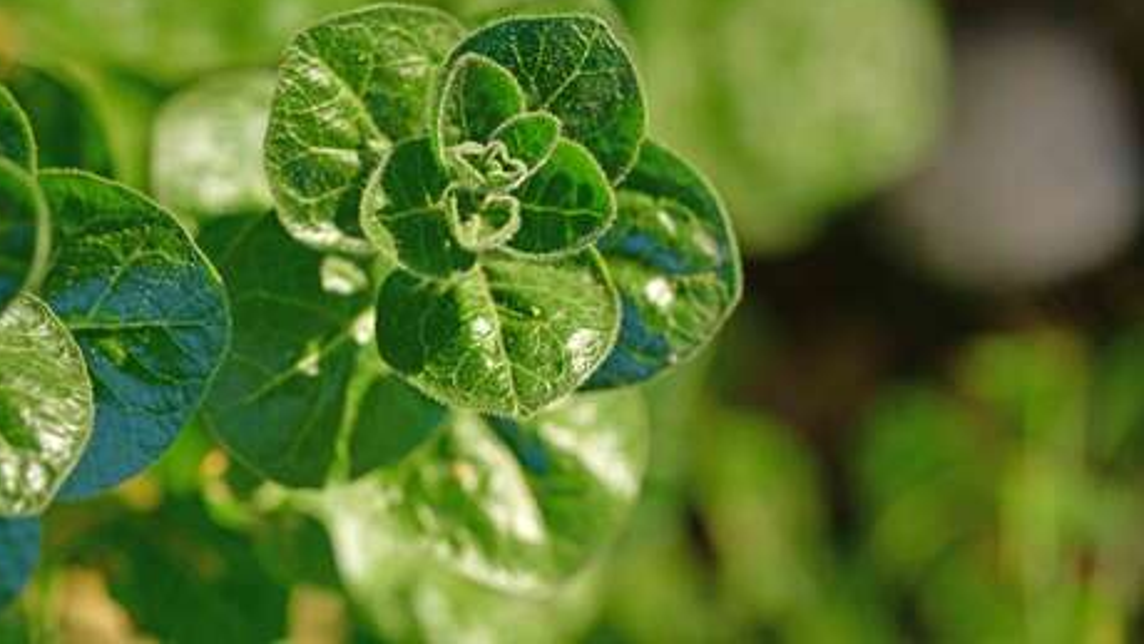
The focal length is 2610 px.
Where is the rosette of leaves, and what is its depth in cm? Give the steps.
Location: (456, 237)
Opposite edges: (207, 411), (645, 113)
Span in the image = √((645 - 207)² + (411 - 113)²) = 530 px
Physical span ≈ 7.6 cm
Depth = focal length · physical span / span in the image = 2610 · 7.6 / 530 = 37.4 cm
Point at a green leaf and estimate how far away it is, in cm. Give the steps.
Location: (133, 319)
Opposite edges: (113, 182), (150, 461)
Span in the image = √((150 - 113)² + (461 - 182)²) = 281 px
Physical span ≈ 3.9 cm
Depth = focal length · physical span / span in the image = 2610 · 3.9 / 281 = 36.2 cm
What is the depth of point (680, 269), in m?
0.39
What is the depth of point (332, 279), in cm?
39.5
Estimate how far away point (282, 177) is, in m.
0.37
